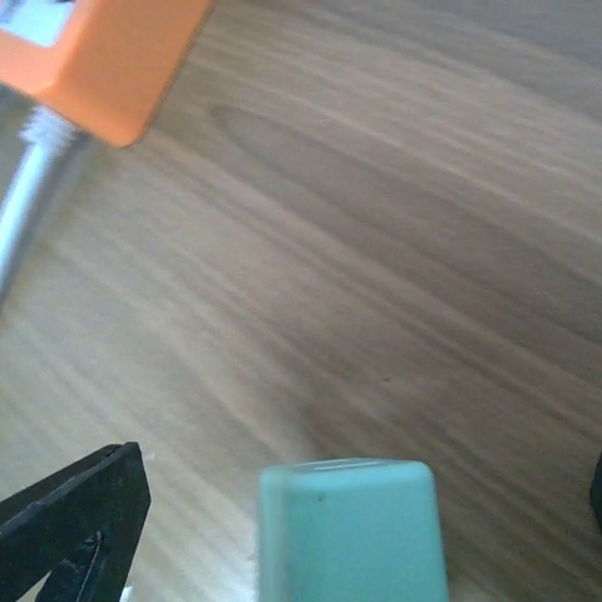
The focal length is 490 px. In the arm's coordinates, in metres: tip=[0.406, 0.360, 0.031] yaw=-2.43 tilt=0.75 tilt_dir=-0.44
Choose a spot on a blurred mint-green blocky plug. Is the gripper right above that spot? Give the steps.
Blurred mint-green blocky plug: pixel (349, 527)
Where the gripper would land: (372, 471)
Offset right in the image ≈ 0.005 m (as if seen from straight overhead; perspective puts the point's pixel left of the landing spot)
Offset up in the image ≈ -0.005 m
Image right, in the arm's axes = (cos(yaw), sin(yaw)) = (cos(-2.43), sin(-2.43)) = (-0.757, -0.653)
Image up, in the arm's axes = (-sin(yaw), cos(yaw)) = (0.653, -0.757)
Move = offset right × image right + offset up × image up = 0.005 × (-0.757, -0.653) + (-0.005) × (0.653, -0.757) = (-0.007, 0.001) m
Goal = tip + move = (0.406, 0.360) + (-0.007, 0.001) = (0.399, 0.361) m
Distance to move = √((-0.007)² + 0.001²) = 0.007 m
Lined up (within 0.02 m)? 0.007 < 0.02, so yes
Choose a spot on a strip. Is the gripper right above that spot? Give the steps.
Strip: pixel (85, 50)
Where the gripper would land: (372, 471)
Offset right in the image ≈ -0.078 m
Offset up in the image ≈ 0.110 m
Image right, in the arm's axes = (cos(yaw), sin(yaw)) = (cos(-2.43), sin(-2.43)) = (-0.757, -0.653)
Image up, in the arm's axes = (-sin(yaw), cos(yaw)) = (0.653, -0.757)
Move = offset right × image right + offset up × image up = -0.078 × (-0.757, -0.653) + 0.110 × (0.653, -0.757) = (0.131, -0.032) m
Goal = tip + move = (0.406, 0.360) + (0.131, -0.032) = (0.537, 0.328) m
Distance to move = √(0.131² + (-0.032)²) = 0.135 m
Lined up (within 0.02 m)? 0.135 ≥ 0.02, so no
